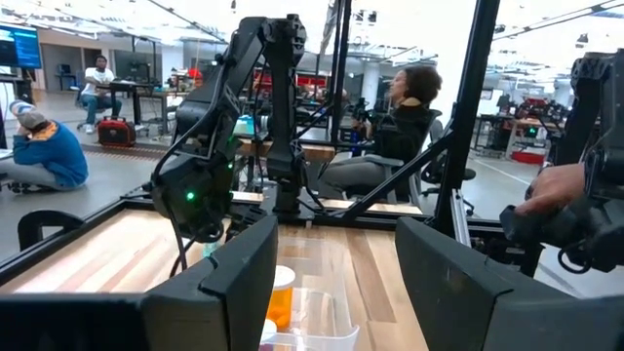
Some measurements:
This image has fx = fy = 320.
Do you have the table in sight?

yes

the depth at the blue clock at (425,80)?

The camera can't see the blue clock from here.

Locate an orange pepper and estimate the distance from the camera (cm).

I can't spot any orange pepper.

